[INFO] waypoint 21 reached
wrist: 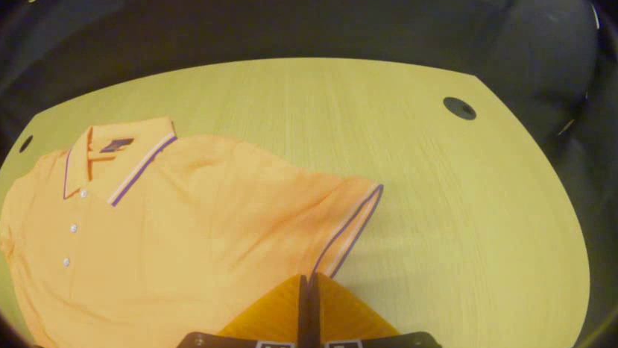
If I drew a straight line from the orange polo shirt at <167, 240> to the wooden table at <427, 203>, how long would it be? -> roughly 21.9 centimeters
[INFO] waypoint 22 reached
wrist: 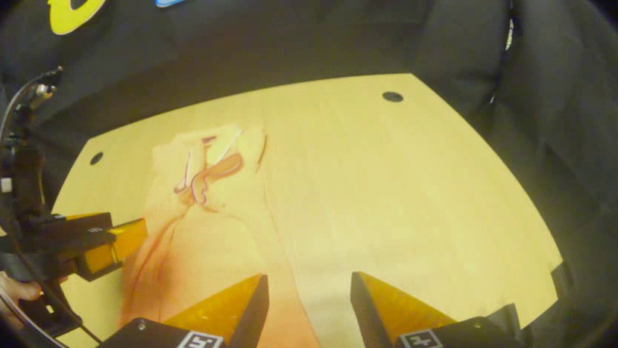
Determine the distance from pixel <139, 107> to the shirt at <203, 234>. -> Somewhere around 55.8 centimeters.
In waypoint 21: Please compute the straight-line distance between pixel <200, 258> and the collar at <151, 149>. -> Around 14.8 centimeters.
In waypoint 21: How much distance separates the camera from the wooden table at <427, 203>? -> The depth is 18.7 centimeters.
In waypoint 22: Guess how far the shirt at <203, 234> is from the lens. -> 32.6 centimeters, roughly.
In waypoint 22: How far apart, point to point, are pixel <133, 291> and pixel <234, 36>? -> roughly 64.0 centimeters
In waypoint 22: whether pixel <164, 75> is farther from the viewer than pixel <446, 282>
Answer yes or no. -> Yes
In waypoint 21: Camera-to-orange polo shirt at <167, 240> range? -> I'd estimate 15.9 centimeters.
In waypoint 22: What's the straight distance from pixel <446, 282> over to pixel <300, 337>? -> They're about 19.5 centimeters apart.
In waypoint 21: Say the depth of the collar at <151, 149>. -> Looks like 21.6 centimeters.
